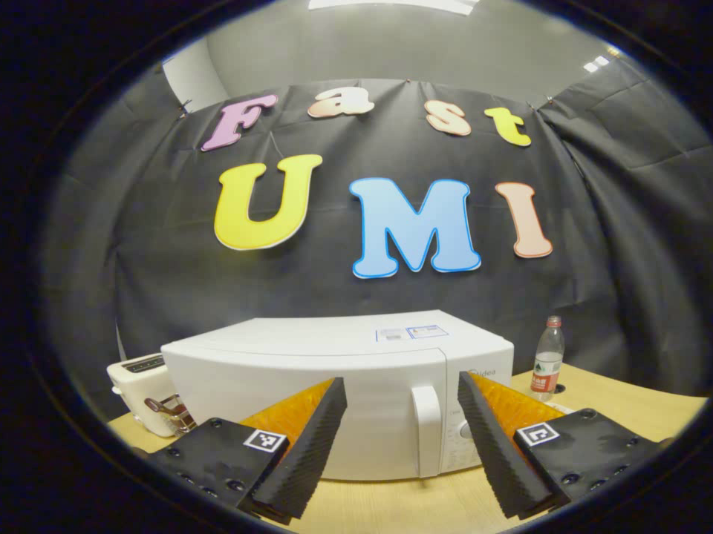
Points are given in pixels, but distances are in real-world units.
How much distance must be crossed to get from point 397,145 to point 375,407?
81.3cm

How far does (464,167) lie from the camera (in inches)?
27.27

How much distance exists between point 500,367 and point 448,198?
60.7 centimetres

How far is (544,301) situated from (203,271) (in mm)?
1073

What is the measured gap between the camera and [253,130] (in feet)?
2.37

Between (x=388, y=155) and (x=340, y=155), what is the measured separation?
154mm

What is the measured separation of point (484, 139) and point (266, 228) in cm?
89.0

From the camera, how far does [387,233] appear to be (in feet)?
2.10

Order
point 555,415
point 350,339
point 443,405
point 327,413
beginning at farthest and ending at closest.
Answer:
point 350,339 → point 443,405 → point 327,413 → point 555,415

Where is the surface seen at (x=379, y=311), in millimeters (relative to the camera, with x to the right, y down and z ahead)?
(60, 135, 615)

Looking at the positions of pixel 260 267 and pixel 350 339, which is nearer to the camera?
pixel 350 339

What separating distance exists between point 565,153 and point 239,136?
1.50 metres

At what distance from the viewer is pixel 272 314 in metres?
0.60

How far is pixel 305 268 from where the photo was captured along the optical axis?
2.034ft

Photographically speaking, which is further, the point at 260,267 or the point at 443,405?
the point at 260,267

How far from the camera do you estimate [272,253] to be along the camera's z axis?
61.9 cm

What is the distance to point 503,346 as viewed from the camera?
0.19m

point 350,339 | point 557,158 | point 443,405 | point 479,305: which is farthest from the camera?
point 557,158

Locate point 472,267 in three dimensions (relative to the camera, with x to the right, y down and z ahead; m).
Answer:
(0.333, 0.001, 0.625)

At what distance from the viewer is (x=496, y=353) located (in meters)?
0.19

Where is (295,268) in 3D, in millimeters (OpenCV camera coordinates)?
(-162, 3, 619)

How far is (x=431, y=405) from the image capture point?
172 millimetres

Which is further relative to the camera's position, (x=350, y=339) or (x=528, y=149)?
(x=528, y=149)
